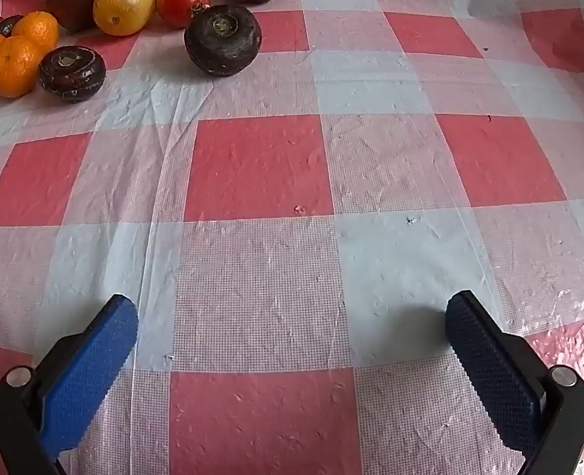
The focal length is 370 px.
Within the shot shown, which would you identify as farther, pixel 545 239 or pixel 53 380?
pixel 545 239

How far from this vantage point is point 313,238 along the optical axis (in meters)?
0.133

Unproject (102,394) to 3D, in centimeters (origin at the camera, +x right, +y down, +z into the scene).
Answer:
(-5.2, 4.5, 8.6)

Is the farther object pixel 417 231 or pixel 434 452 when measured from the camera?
pixel 417 231

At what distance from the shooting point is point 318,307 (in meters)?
0.121

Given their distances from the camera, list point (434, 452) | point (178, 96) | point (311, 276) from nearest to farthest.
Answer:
point (434, 452), point (311, 276), point (178, 96)

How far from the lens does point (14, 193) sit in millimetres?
145

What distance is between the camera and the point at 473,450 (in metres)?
0.094

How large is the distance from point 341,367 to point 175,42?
0.206 m

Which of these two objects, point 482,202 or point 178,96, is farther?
point 178,96

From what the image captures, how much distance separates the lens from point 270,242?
0.133 m

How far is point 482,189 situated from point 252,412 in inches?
4.88

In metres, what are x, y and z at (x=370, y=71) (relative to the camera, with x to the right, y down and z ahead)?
(0.042, -0.089, 0.182)

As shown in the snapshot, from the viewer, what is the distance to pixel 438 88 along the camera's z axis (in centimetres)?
17.6

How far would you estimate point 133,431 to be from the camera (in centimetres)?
9.9

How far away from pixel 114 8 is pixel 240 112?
12.2cm

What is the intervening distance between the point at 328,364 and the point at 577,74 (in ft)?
0.865

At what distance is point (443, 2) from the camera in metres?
0.222

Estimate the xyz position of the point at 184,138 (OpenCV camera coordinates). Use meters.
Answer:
(-0.049, -0.044, 0.159)

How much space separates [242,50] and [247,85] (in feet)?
0.060

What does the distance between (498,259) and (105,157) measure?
174 mm

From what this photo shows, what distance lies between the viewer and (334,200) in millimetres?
142

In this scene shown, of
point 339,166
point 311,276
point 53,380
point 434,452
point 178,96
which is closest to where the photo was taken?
point 53,380
